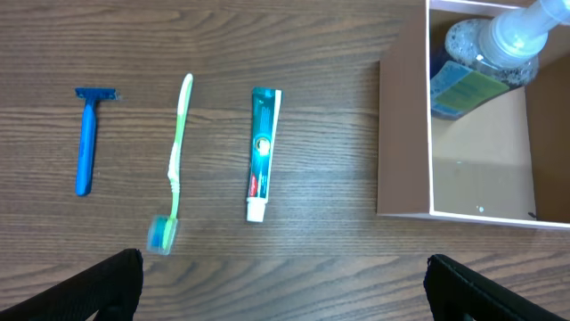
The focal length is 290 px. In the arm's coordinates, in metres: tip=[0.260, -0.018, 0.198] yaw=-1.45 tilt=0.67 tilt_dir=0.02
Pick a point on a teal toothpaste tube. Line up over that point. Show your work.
Teal toothpaste tube: pixel (265, 96)
Going straight down, the gripper lands at: (268, 235)
Error right in the picture ≈ -0.006 m
Error up in the picture ≈ 0.148 m
Picture right, in the arm's axes = (cos(yaw), sin(yaw)) = (cos(-1.45), sin(-1.45)) = (0.121, -0.993)
Picture up, in the arm's axes = (-sin(yaw), cos(yaw)) = (0.993, 0.121)
Move = error right · picture right + error up · picture up = -0.006 · (0.121, -0.993) + 0.148 · (0.993, 0.121) = (0.146, 0.024) m
Target = tip + move = (0.260, -0.018) + (0.146, 0.024) = (0.406, 0.006) m
Length of the move = √(0.146² + 0.024²) = 0.148 m
Lined up before moving (within 0.02 m)? 0.148 ≥ 0.02, so no
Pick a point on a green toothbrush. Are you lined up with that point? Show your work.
Green toothbrush: pixel (163, 226)
Going straight down, the gripper lands at: (268, 235)
Error right in the picture ≈ -0.102 m
Error up in the picture ≈ 0.007 m
Picture right, in the arm's axes = (cos(yaw), sin(yaw)) = (cos(-1.45), sin(-1.45)) = (0.121, -0.993)
Picture up, in the arm's axes = (-sin(yaw), cos(yaw)) = (0.993, 0.121)
Move = error right · picture right + error up · picture up = -0.102 · (0.121, -0.993) + 0.007 · (0.993, 0.121) = (-0.005, 0.102) m
Target = tip + move = (0.260, -0.018) + (-0.005, 0.102) = (0.255, 0.084) m
Length of the move = √((-0.005)² + 0.102²) = 0.102 m
Lined up (within 0.02 m)? 0.102 ≥ 0.02, so no
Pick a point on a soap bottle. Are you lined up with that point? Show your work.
Soap bottle: pixel (484, 65)
Going straight down, the gripper lands at: (268, 235)
Error right in the picture ≈ 0.172 m
Error up in the picture ≈ 0.141 m
Picture right, in the arm's axes = (cos(yaw), sin(yaw)) = (cos(-1.45), sin(-1.45)) = (0.121, -0.993)
Picture up, in the arm's axes = (-sin(yaw), cos(yaw)) = (0.993, 0.121)
Move = error right · picture right + error up · picture up = 0.172 · (0.121, -0.993) + 0.141 · (0.993, 0.121) = (0.161, -0.154) m
Target = tip + move = (0.260, -0.018) + (0.161, -0.154) = (0.421, -0.172) m
Length of the move = √(0.161² + (-0.154)²) = 0.223 m
Lined up (within 0.02 m)? 0.223 ≥ 0.02, so no
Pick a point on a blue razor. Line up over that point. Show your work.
Blue razor: pixel (93, 94)
Going straight down, the gripper lands at: (268, 235)
Error right in the picture ≈ -0.186 m
Error up in the picture ≈ 0.141 m
Picture right, in the arm's axes = (cos(yaw), sin(yaw)) = (cos(-1.45), sin(-1.45)) = (0.121, -0.993)
Picture up, in the arm's axes = (-sin(yaw), cos(yaw)) = (0.993, 0.121)
Move = error right · picture right + error up · picture up = -0.186 · (0.121, -0.993) + 0.141 · (0.993, 0.121) = (0.118, 0.202) m
Target = tip + move = (0.260, -0.018) + (0.118, 0.202) = (0.378, 0.184) m
Length of the move = √(0.118² + 0.202²) = 0.234 m
Lined up before moving (within 0.02 m)? 0.234 ≥ 0.02, so no
